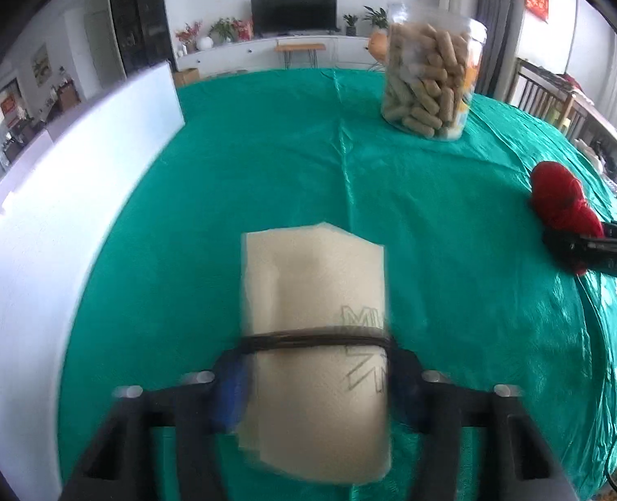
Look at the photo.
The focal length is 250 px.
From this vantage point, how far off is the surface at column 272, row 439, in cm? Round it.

8

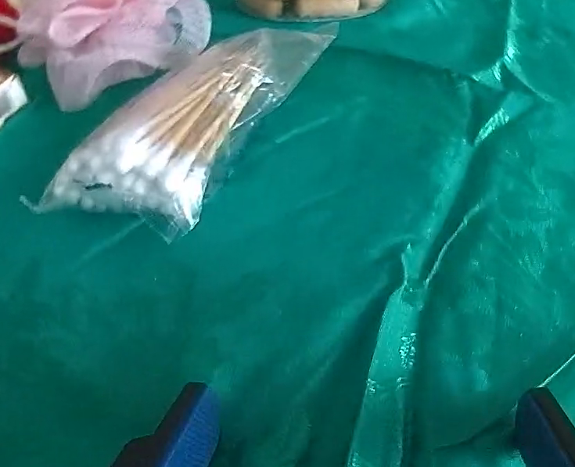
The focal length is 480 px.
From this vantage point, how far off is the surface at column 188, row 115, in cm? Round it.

16

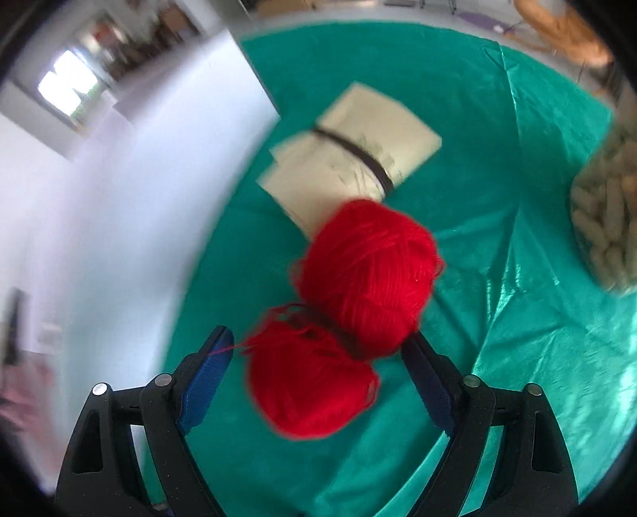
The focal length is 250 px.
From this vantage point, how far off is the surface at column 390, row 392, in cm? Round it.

12

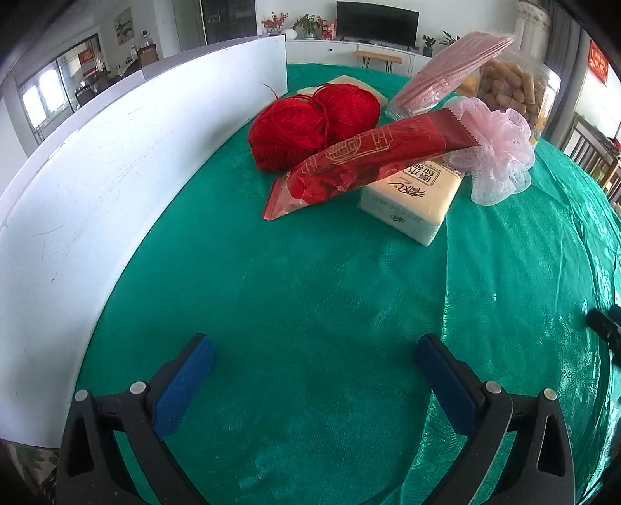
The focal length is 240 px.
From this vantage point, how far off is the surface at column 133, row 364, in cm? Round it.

10

